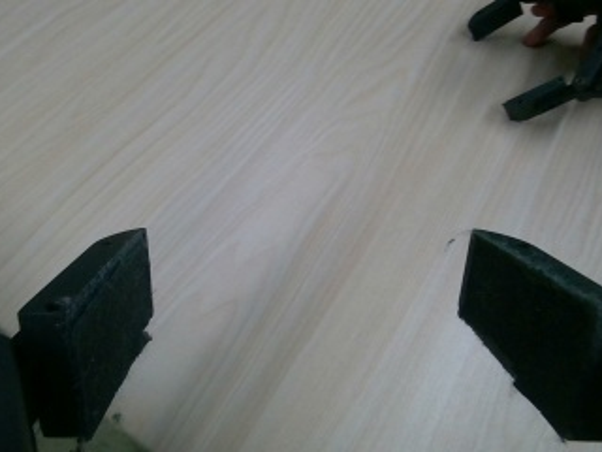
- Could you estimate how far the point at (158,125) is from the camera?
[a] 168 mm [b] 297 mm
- [b]
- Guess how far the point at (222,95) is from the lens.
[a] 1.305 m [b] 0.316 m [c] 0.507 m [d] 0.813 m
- [b]
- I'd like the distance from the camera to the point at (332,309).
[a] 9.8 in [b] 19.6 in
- [a]
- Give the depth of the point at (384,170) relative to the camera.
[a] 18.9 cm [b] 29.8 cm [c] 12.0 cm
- [b]
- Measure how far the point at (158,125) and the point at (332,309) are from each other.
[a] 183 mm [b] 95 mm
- [a]
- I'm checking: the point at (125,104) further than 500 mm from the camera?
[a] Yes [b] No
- [b]
